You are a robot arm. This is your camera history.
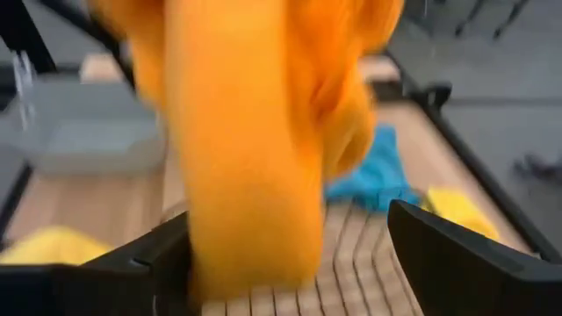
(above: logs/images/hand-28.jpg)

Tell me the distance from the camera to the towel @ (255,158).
6.8 cm
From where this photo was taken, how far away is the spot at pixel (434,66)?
252.7 cm
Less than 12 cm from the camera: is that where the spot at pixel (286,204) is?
Yes
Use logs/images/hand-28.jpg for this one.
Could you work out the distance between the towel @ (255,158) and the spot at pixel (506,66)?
349.1 cm
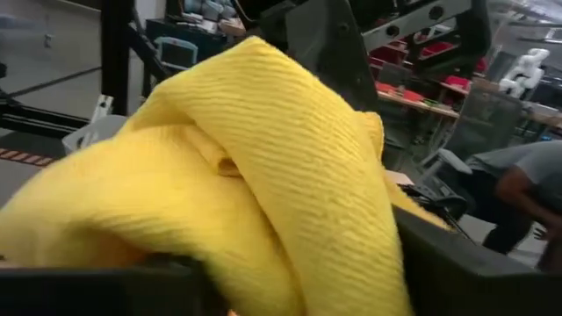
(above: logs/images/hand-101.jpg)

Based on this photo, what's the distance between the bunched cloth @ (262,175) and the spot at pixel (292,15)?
9.5 cm
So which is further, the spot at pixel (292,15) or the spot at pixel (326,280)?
The spot at pixel (292,15)
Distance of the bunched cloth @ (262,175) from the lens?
6.9 cm
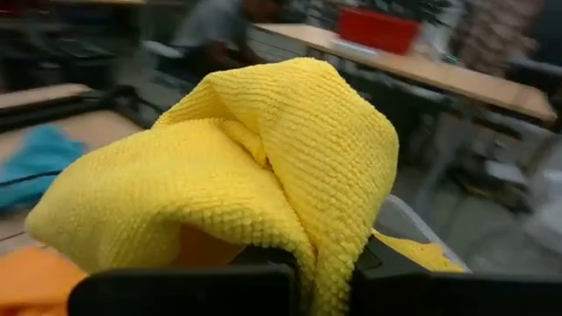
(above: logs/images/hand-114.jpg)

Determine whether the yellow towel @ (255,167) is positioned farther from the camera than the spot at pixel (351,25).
No
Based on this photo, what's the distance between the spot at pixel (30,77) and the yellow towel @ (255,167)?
237.1 cm
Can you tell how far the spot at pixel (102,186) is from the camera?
8.3 cm
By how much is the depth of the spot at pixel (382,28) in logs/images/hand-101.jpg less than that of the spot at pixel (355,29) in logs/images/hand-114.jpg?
191.3 cm
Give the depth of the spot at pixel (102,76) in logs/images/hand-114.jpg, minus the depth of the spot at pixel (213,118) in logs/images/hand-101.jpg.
195.5 cm
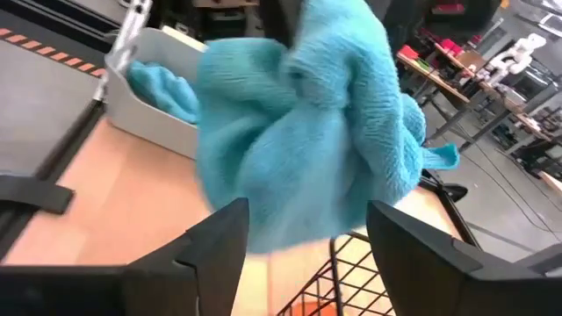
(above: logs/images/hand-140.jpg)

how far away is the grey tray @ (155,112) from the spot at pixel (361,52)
27.6 cm
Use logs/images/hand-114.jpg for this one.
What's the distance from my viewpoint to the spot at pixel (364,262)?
6.1 cm
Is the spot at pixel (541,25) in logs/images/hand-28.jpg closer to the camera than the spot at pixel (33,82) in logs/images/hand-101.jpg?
No
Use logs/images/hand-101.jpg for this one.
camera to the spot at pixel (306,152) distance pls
6.7 cm
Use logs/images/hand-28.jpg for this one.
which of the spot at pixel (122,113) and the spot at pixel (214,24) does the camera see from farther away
The spot at pixel (122,113)
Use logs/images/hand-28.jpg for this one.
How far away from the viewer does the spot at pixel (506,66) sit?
268.7 cm
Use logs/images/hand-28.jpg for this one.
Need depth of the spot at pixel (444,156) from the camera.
54.1 cm
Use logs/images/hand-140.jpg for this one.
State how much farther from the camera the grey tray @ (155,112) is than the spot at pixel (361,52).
21.4 cm
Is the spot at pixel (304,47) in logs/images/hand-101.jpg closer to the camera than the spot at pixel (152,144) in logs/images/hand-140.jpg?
Yes
